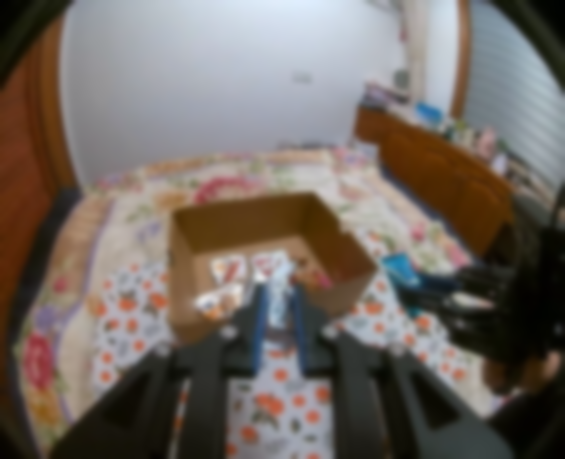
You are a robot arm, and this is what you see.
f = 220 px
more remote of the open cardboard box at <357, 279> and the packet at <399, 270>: the open cardboard box
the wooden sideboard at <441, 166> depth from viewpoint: 108.5 centimeters
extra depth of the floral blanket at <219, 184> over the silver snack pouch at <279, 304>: 65.8 centimeters
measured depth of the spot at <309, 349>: 7.2 centimeters
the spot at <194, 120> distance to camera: 139.4 centimeters
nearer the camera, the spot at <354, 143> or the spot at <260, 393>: the spot at <260, 393>
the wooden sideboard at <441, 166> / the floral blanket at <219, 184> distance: 135.0 centimeters
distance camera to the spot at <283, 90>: 146.2 centimeters
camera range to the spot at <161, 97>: 116.8 centimeters
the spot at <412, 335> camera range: 34.3 centimeters
